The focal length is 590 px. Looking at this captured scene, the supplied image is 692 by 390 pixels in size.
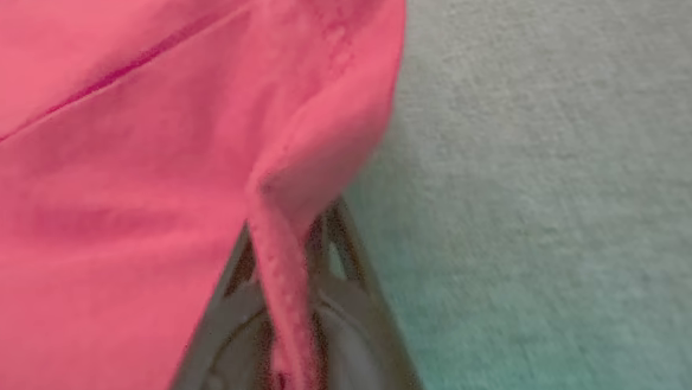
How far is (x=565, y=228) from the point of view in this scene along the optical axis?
13.4 centimetres

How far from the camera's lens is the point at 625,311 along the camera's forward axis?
12.3 cm

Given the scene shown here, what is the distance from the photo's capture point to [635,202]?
5.36 inches

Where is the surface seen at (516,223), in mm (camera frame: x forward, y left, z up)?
(137, -38, -6)

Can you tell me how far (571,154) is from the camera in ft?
0.477

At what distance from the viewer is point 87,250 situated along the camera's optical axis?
5.08 inches

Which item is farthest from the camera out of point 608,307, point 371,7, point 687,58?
point 687,58

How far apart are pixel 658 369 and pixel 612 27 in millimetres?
98

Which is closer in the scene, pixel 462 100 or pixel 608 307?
pixel 608 307

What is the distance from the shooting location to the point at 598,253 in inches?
5.13

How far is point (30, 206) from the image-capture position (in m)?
0.133

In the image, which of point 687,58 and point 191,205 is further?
point 687,58

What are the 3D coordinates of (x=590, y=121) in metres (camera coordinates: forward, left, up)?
(0.151, -0.061, 0.019)

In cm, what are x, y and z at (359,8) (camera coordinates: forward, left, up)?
(9.7, -0.2, 3.1)

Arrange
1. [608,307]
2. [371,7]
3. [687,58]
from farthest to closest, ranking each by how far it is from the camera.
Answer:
1. [687,58]
2. [608,307]
3. [371,7]

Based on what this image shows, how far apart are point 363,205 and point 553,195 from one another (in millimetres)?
44

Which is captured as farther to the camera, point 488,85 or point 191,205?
point 488,85

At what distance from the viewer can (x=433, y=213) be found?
5.54 inches

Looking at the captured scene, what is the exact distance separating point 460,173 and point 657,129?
48 millimetres

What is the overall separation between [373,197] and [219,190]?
0.130 feet

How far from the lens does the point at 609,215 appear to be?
13.5 cm

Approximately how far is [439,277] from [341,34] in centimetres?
6.0

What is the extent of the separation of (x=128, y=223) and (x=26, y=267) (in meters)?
0.028
